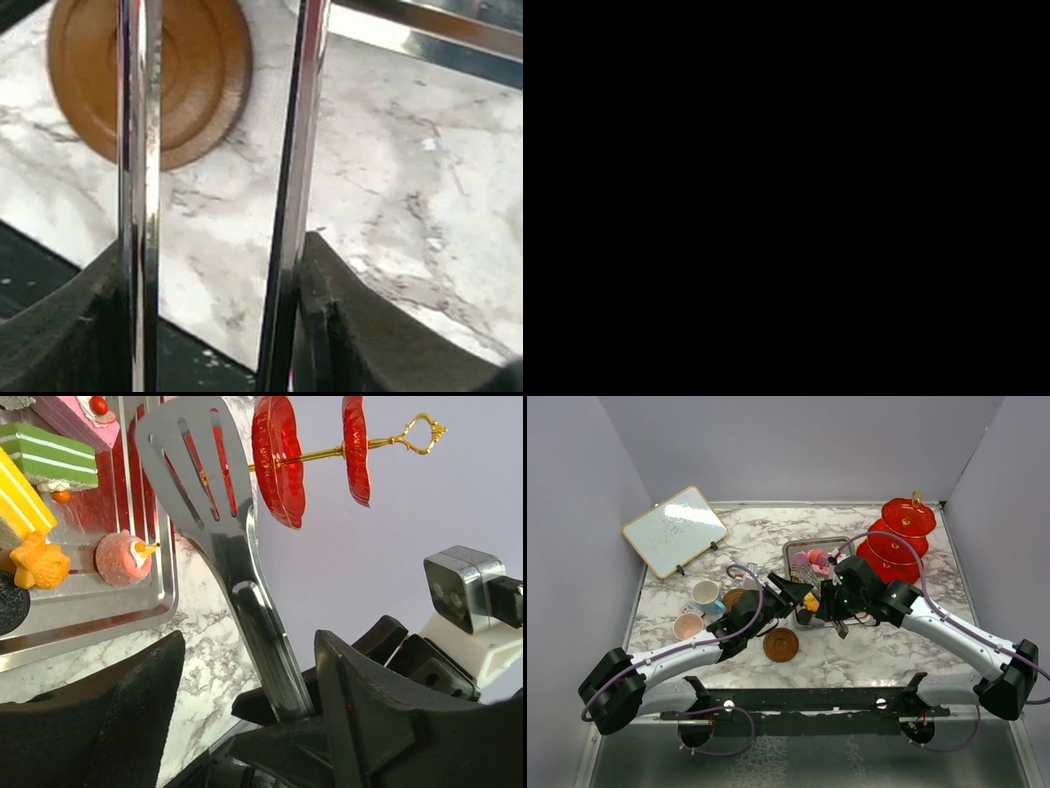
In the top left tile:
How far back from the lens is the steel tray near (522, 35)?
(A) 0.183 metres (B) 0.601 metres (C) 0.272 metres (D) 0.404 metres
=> (C) 0.272 metres
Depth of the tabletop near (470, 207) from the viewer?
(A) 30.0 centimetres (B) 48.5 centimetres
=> (A) 30.0 centimetres
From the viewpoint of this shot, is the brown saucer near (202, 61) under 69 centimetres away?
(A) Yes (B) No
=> (A) Yes
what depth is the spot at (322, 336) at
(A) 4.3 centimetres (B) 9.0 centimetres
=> (B) 9.0 centimetres
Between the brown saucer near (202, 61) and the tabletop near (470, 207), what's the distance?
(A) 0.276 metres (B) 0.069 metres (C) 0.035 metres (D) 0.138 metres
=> (D) 0.138 metres
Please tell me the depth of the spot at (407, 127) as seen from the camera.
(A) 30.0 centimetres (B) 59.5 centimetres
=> (A) 30.0 centimetres
